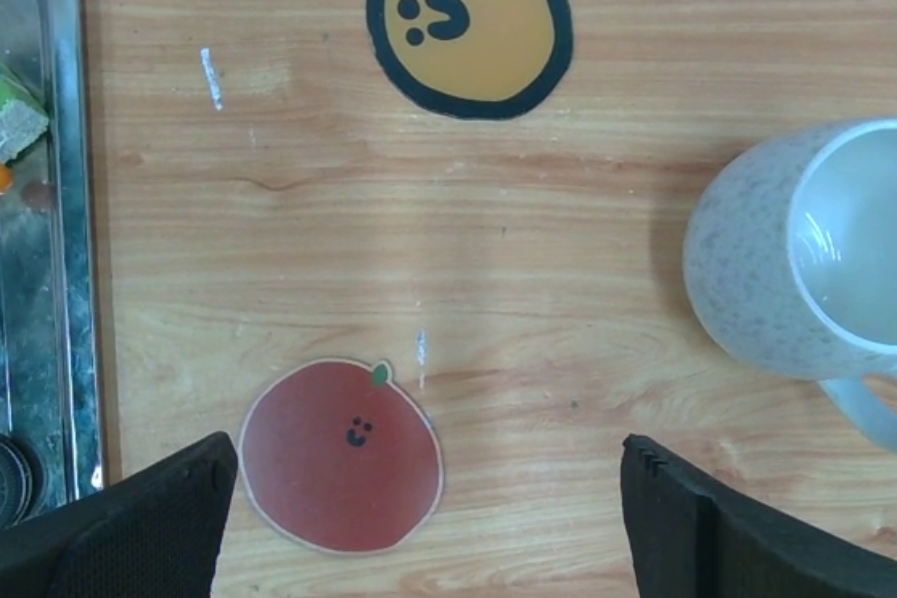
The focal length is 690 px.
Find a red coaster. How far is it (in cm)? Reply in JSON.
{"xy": [341, 455], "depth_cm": 29.7}
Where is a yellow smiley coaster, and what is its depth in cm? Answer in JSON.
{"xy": [470, 40], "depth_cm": 29.6}
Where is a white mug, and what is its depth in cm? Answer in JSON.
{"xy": [841, 249], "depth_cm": 29.5}
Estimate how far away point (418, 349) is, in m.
0.299
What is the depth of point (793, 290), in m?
0.224
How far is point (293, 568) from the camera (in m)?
0.297
